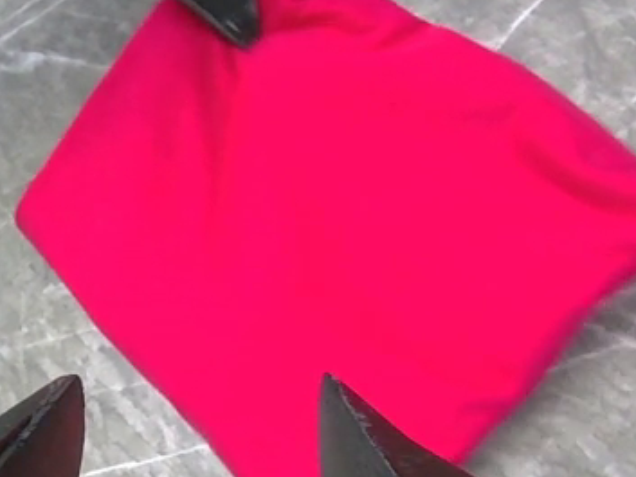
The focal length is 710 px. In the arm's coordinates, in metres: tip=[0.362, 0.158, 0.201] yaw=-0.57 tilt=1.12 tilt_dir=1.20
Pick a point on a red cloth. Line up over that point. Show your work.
Red cloth: at (359, 198)
Spot straight below the gripper: (376, 425)
Error right in the image ≈ -0.001 m
Error up in the image ≈ 0.103 m
Image right, in the arm's axes = (cos(yaw), sin(yaw)) = (cos(-0.57), sin(-0.57)) = (0.842, -0.540)
Image up, in the arm's axes = (-sin(yaw), cos(yaw)) = (0.540, 0.842)
Move = error right × image right + error up × image up = -0.001 × (0.842, -0.540) + 0.103 × (0.540, 0.842) = (0.055, 0.087) m
Target = tip + move = (0.362, 0.158) + (0.055, 0.087) = (0.417, 0.245) m
Distance to move = √(0.055² + 0.087²) = 0.103 m
Lined up before moving (within 0.02 m)? 0.103 ≥ 0.02, so no
